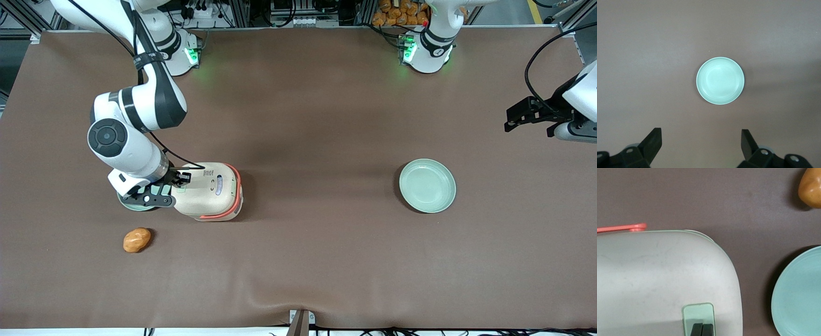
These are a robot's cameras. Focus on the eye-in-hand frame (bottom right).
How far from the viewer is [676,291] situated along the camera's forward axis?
163 millimetres

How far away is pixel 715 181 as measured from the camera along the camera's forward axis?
0.33 m

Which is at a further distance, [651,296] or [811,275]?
[811,275]

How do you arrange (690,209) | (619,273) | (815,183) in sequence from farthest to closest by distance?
1. (690,209)
2. (815,183)
3. (619,273)

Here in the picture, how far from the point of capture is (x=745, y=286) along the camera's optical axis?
353 mm

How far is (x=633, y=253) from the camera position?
16.5 cm

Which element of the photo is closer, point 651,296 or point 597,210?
point 651,296

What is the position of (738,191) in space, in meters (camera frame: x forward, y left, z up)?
(0.332, -0.048, 0.098)

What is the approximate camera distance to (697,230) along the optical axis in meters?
0.34

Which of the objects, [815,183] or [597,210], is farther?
[597,210]

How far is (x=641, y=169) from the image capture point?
328mm

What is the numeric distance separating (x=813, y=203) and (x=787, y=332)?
222mm

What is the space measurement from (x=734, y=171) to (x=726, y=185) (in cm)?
2.6

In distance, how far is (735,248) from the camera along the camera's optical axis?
0.34 m

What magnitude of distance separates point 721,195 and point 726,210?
0.03 metres

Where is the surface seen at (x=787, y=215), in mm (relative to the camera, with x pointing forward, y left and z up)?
(338, -132, 61)

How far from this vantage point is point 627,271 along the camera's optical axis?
16.2cm

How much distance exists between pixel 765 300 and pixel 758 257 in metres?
0.08

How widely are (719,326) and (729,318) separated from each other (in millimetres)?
11

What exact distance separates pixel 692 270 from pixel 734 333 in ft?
0.22

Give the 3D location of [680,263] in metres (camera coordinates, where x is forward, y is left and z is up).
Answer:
(0.163, 0.022, -0.009)

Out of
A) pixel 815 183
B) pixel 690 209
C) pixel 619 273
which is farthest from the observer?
pixel 690 209

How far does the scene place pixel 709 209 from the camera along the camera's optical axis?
336 mm
